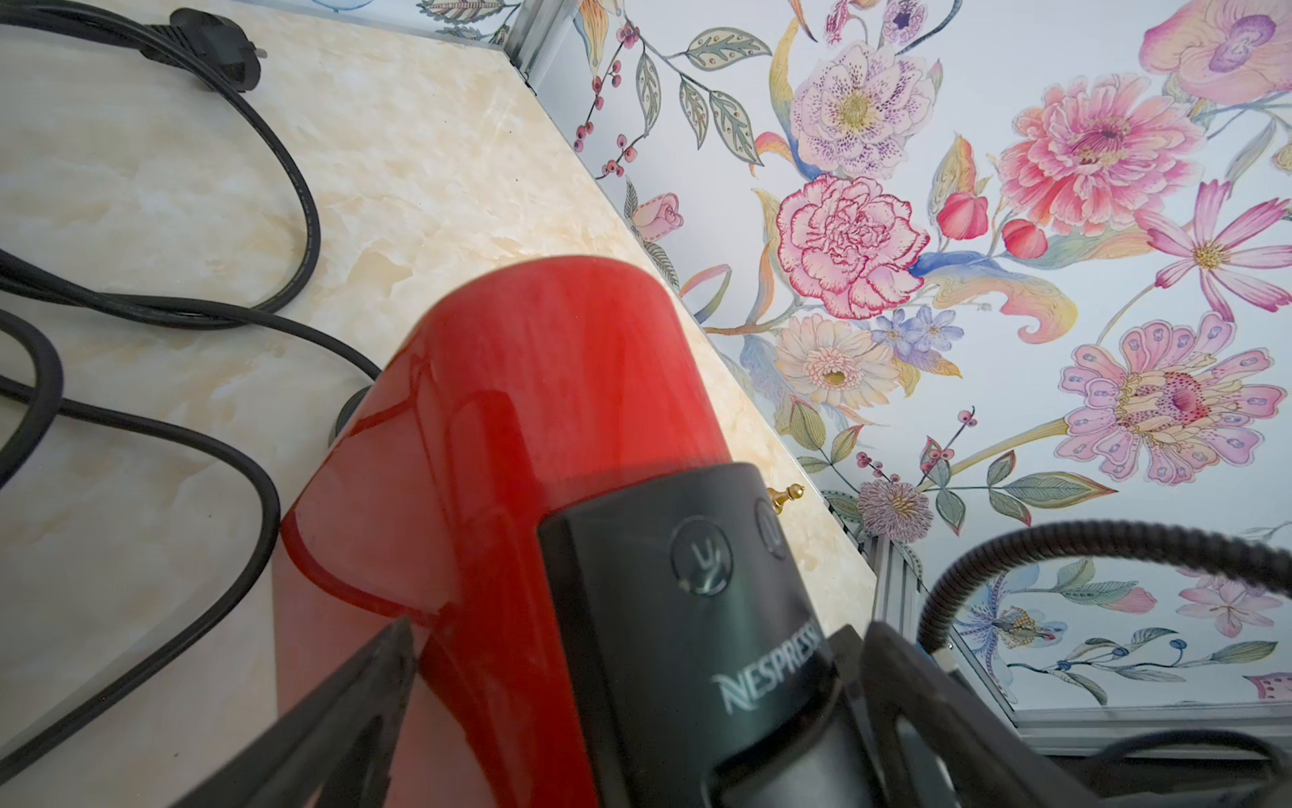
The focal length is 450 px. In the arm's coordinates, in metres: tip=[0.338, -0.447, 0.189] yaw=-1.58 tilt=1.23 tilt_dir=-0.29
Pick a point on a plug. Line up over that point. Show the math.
Plug: pixel (208, 35)
Going straight down, the gripper lands at: (640, 649)
Gap right in the picture ≈ -0.204 m
Gap up in the picture ≈ 0.285 m
Picture right, in the arm's axes = (cos(yaw), sin(yaw)) = (cos(-1.58), sin(-1.58)) = (-0.009, -1.000)
Picture up, in the arm's axes = (-sin(yaw), cos(yaw)) = (1.000, -0.009)
Move = gap right · picture right + gap up · picture up = -0.204 · (-0.009, -1.000) + 0.285 · (1.000, -0.009) = (0.287, 0.201) m
New position = tip + move = (0.338, -0.447) + (0.287, 0.201) = (0.625, -0.246) m
Distance to move = √(0.287² + 0.201²) = 0.350 m
Lined up to begin with (within 0.02 m)? 0.350 ≥ 0.02, so no
